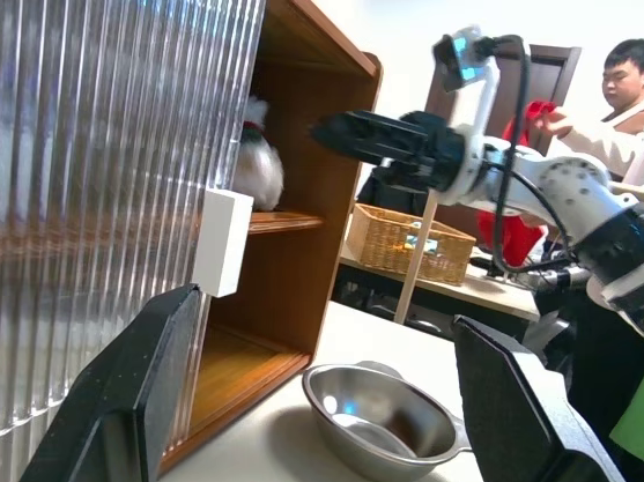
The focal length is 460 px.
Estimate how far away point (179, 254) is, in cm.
25.7
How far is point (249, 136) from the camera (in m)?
0.399
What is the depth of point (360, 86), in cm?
43.5
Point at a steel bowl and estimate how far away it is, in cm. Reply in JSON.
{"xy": [382, 424], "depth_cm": 44.1}
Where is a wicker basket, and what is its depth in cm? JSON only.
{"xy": [379, 243], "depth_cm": 113.3}
